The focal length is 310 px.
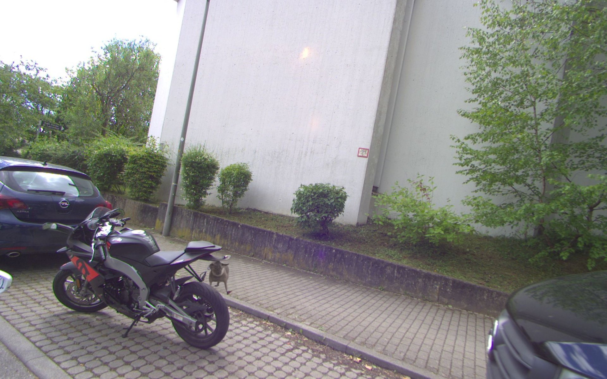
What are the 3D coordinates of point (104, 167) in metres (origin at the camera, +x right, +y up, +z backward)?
(-6.11, 0.88, -9.49)

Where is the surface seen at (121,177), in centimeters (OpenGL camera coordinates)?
(-562, 59, -955)

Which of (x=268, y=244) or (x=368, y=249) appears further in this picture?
(x=268, y=244)

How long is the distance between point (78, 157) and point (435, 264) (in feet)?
35.9

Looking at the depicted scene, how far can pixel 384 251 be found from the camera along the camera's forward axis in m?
6.20

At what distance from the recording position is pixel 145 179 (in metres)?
9.08

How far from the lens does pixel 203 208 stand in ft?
27.1

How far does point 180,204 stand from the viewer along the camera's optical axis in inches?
341

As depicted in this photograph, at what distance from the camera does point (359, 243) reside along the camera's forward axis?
6580mm

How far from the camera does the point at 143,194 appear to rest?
30.1 ft

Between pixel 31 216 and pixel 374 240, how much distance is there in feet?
18.8

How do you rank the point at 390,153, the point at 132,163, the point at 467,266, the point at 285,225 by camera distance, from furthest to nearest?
the point at 132,163, the point at 390,153, the point at 285,225, the point at 467,266

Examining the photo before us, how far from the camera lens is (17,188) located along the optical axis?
3991 millimetres

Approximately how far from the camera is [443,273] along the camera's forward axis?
5.42 m

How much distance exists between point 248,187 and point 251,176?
0.45 m

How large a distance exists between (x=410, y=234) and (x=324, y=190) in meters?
1.88

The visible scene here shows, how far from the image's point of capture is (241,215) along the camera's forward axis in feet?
26.9

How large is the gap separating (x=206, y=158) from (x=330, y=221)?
354 cm

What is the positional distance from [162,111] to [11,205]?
7670mm

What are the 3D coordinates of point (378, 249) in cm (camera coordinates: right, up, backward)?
(148, -99, -624)

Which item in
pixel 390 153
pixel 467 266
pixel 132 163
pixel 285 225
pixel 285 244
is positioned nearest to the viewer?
pixel 467 266
